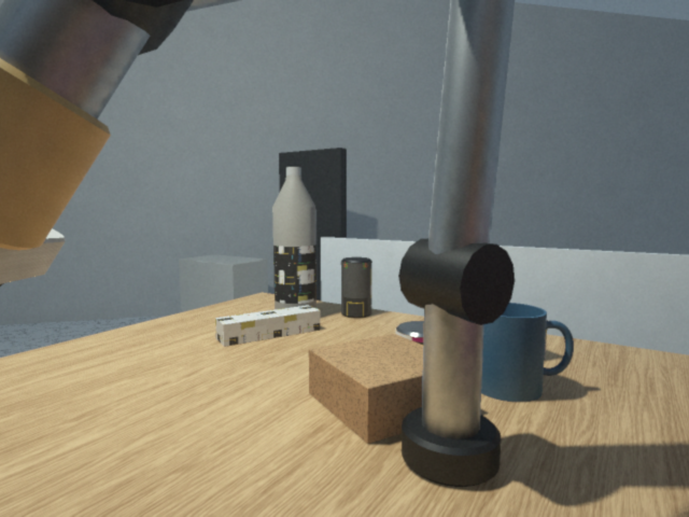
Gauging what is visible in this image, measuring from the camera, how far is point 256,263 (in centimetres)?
285.8

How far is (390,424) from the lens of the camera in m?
0.46

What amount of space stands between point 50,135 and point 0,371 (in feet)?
2.04

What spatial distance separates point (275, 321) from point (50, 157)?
621 millimetres

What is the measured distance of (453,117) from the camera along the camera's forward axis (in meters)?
0.37

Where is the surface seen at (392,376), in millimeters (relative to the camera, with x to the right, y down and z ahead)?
(50, 125, 467)

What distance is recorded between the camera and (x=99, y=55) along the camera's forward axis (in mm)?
190

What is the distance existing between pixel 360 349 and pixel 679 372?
1.533 feet

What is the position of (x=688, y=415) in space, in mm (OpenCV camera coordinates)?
(390, 178, 515)

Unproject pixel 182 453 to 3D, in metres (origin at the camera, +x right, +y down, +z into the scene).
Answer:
(-0.157, 0.190, 0.423)

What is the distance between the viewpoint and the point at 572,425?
1.599 ft

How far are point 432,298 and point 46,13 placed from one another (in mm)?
314

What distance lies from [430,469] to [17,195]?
1.176 feet

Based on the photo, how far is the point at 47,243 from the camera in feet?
0.79

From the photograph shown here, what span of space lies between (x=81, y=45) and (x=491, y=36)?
302mm

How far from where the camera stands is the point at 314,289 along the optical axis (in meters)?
0.91

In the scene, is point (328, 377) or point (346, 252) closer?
point (328, 377)

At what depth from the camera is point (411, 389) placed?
0.47 meters

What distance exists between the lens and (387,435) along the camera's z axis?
1.496 ft
